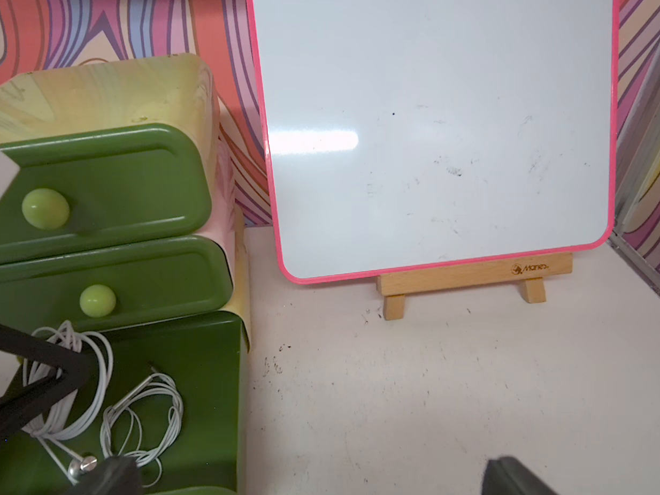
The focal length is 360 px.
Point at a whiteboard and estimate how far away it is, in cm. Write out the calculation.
Pixel: (436, 65)
Opposite edges: (263, 126), (615, 83)
Apparent size = sqrt((615 - 263)^2 + (126 - 83)^2) = 355 px
Real size: about 34.8 cm
Depth = focal length * real size / apparent size = 360 * 34.8 / 355 = 35.3 cm
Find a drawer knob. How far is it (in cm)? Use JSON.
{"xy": [43, 205], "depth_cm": 22.5}
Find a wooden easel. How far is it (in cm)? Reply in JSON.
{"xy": [528, 270], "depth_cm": 37.5}
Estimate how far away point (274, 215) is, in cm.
36.0
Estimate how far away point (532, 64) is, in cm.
34.9
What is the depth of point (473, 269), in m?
0.37
